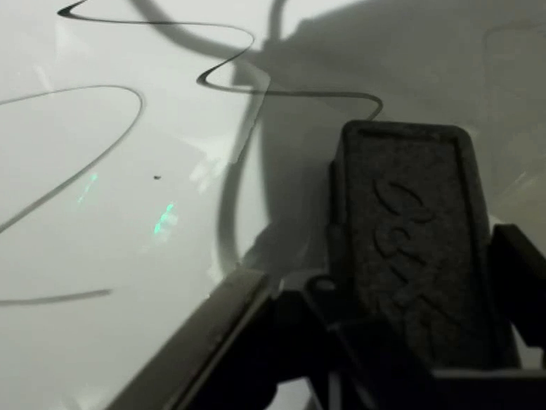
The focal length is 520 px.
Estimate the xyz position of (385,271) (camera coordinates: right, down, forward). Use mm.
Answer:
(34, 20, 155)

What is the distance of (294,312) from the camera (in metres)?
0.121

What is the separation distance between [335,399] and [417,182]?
91 millimetres

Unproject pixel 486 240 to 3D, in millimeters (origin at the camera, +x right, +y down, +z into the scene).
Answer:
(69, 12, 161)

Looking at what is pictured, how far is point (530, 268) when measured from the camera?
0.427 ft

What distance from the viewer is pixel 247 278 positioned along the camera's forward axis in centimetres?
12.3

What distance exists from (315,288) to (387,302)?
0.127 feet

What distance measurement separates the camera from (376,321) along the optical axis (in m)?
0.100

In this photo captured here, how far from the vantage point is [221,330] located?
0.106m

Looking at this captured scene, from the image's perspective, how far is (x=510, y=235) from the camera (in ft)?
0.485

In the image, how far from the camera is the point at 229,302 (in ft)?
0.378

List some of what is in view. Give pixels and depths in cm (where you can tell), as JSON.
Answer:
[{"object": "eraser", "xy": [413, 192], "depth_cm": 17.1}, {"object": "dark scribble", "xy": [166, 22]}]

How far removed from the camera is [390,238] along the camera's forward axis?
0.526 ft
